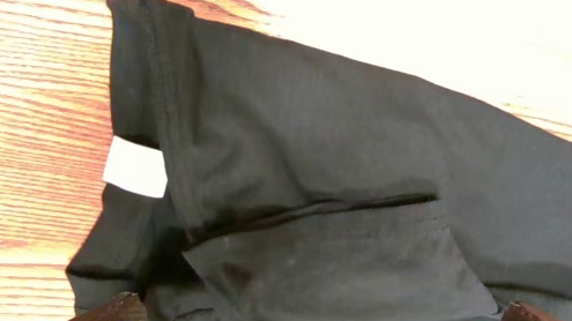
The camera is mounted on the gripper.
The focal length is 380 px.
Q: Is the gripper to the left of the fabric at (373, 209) in the image? Write 1 for yes and 0 for no.
A: 1
Q: Camera view: the white label left or right of the gripper? Use a full sentence.
A: To center on the white label, the arm must translate left.
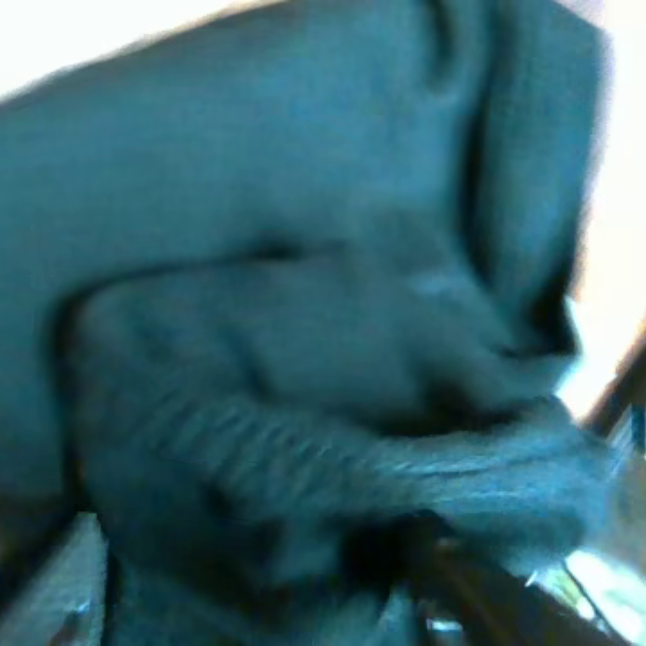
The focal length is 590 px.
Q: Is the gripper to the left of the cloth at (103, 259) in the image? Write 1 for yes and 0 for no.
A: 0
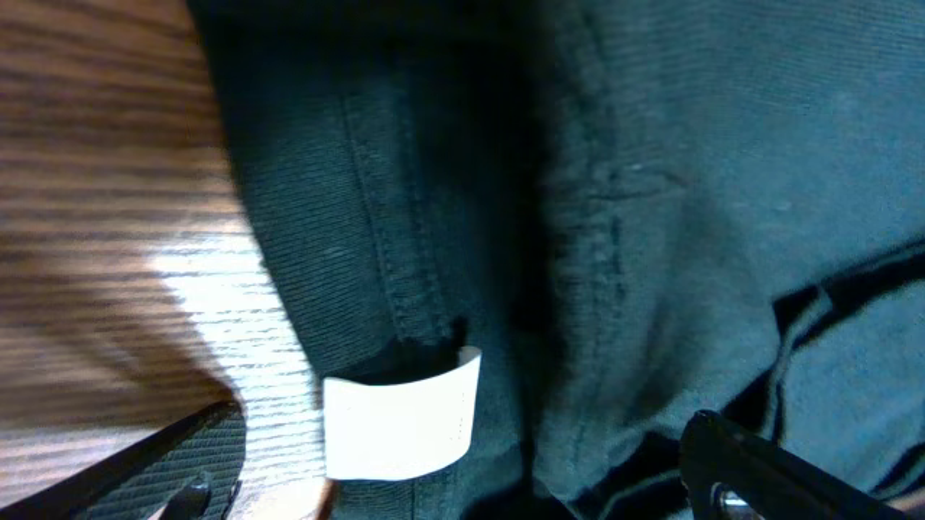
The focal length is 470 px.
Q: Is the gripper to the left of the white label in the image? Write 1 for yes and 0 for no.
A: 0
